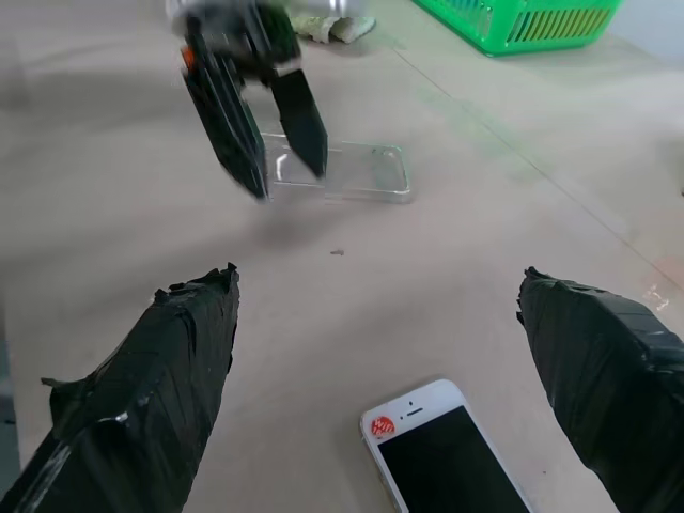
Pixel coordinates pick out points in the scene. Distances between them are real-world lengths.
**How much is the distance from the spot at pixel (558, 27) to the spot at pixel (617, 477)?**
Estimated: 58.7 cm.

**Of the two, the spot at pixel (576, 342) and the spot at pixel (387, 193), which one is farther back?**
The spot at pixel (387, 193) lies farther out.

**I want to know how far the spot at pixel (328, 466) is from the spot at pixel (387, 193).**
Best guess: 18.9 cm.

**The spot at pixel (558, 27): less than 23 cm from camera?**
No

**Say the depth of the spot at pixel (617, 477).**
6.6 cm, roughly.

